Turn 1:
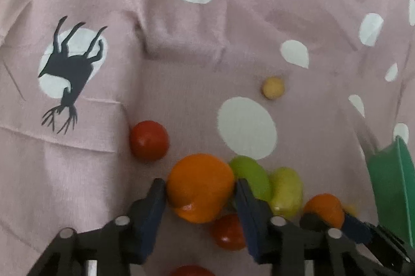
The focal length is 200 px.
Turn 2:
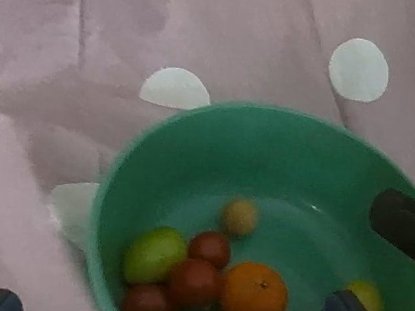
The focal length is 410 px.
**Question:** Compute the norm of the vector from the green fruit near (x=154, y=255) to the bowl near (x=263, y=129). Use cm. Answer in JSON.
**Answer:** {"estimate_cm": 11.3}

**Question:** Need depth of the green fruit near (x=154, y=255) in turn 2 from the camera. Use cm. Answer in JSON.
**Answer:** {"estimate_cm": 23.5}

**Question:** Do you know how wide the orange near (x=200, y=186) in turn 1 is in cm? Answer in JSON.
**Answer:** {"estimate_cm": 3.6}

